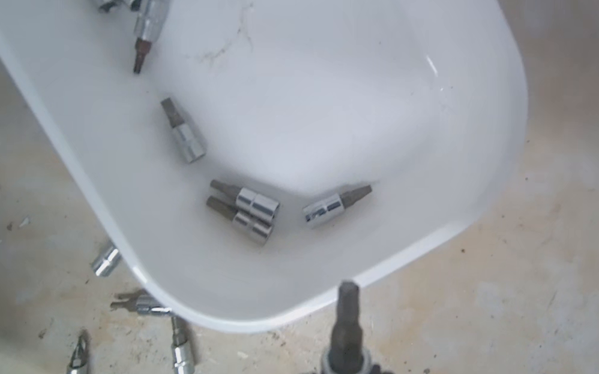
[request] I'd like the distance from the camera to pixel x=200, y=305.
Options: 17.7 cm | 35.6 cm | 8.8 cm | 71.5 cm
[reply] 17.7 cm
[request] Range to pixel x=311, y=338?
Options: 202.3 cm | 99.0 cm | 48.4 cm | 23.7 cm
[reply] 23.7 cm
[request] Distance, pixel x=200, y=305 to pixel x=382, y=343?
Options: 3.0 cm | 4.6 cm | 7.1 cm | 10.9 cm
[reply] 10.9 cm
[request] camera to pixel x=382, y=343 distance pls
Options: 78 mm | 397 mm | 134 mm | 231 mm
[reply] 231 mm
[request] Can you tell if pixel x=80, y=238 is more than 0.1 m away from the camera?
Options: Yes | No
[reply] Yes
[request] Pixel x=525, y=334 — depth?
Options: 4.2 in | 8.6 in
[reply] 8.6 in
